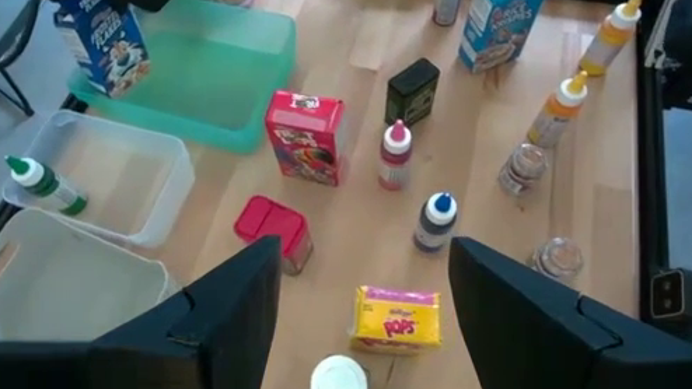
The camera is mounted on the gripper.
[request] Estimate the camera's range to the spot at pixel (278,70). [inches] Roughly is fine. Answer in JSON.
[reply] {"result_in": 22}
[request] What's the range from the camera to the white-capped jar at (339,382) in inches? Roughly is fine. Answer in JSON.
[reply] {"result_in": 14}
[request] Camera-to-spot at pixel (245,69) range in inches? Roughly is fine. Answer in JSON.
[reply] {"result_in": 25}
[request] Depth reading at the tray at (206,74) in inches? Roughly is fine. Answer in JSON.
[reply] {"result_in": 25}
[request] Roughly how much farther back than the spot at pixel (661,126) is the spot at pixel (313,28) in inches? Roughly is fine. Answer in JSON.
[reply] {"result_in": 4}
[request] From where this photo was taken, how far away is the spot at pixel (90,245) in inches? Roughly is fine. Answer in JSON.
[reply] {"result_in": 20}
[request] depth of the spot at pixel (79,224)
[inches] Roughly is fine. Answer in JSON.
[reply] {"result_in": 19}
